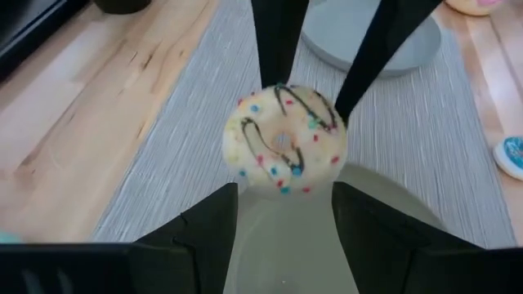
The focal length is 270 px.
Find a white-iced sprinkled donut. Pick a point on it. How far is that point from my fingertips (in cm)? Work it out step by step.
Where the fingertips would meet: pixel (288, 196), depth ≈ 11.0 cm
White-iced sprinkled donut: pixel (283, 113), depth ≈ 10.2 cm
Forward = object depth - fingertip depth = 10.2 - 11.0 = -0.8 cm
Right of the fingertips ≈ -0.2 cm
Down from the fingertips ≈ -3.3 cm
Straight-line distance = √(forward² + right² + down²) = √((-0.8)² + (-0.2)² + (-3.3)²) = 3.4 cm
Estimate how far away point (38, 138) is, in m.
0.27
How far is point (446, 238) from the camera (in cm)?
6.2
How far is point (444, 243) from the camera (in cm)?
5.9
